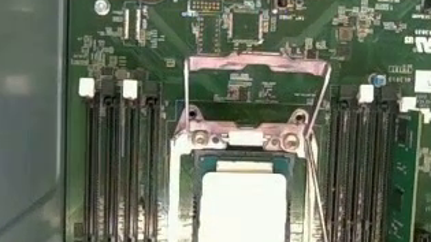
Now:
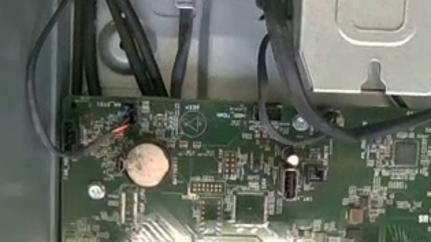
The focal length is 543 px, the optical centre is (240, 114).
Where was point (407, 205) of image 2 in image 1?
[393, 26]
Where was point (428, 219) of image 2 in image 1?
[413, 40]
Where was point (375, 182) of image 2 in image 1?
[363, 3]
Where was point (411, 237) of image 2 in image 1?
[397, 57]
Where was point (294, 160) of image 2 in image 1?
out of view
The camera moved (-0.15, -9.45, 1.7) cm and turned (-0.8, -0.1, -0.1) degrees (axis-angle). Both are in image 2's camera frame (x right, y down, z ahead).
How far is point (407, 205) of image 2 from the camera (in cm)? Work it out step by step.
Same point in image 1: (393, 26)
Lens distortion: small
Corrected for the turn = (393, 26) rotated by (0.8, 0.1, 0.1) degrees = (395, 18)
Shift in y = 18 − 205 = -187 px
Pixels from centre = 18 − 114 = -96 px
Depth = (focal length × move down − pixels from centre × move ahead) ÷ shift = (543 × (-9.45) − (-96) × 1.7) ÷ (-187) = (-5131.35 − (-163.2)) ÷ (-187) = -4968.15 ÷ (-187) = 26.6 cm
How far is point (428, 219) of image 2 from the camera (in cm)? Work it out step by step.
Same point in image 1: (413, 40)
Lens distortion: small
Corrected for the turn = (413, 40) rotated by (0.8, 0.1, 0.1) degrees = (415, 33)
Shift in y = 33 − 219 = -186 px
Pixels from centre = 33 − 114 = -81 px
Depth = (focal length × move down − pixels from centre × move ahead) ÷ shift = (543 × (-9.45) − (-81) × 1.7) ÷ (-186) = (-5131.35 − (-137.7)) ÷ (-186) = -4993.65 ÷ (-186) = 26.8 cm
